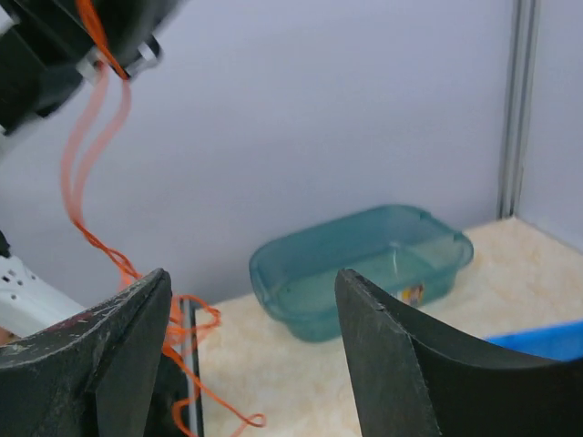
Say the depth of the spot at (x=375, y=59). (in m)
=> 0.709m
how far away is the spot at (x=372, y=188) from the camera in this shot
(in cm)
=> 81.8cm
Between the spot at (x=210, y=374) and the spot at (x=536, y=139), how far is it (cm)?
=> 75.4cm
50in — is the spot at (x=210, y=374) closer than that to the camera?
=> yes
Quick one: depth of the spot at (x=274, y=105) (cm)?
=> 69.4cm
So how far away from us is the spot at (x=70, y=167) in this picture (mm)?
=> 642mm
